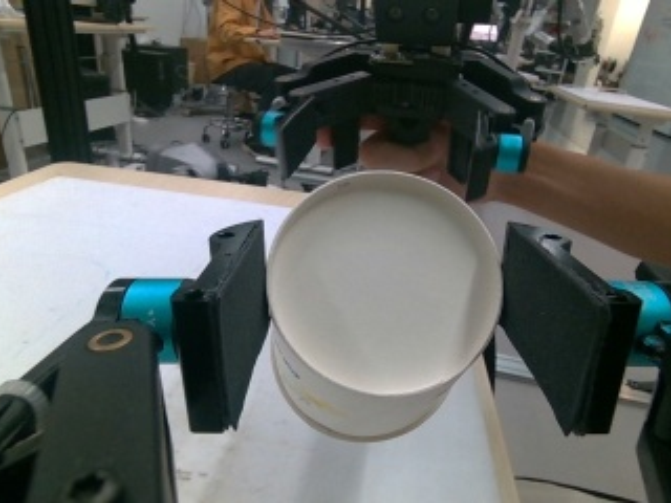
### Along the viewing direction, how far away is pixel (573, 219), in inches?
about 13.0 inches

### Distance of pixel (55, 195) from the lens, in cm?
about 53.9 centimetres

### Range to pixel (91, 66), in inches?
about 104.7 inches

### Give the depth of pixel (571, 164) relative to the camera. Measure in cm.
about 31.7 centimetres

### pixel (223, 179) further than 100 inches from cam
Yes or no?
no

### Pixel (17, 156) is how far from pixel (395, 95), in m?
about 2.125 metres

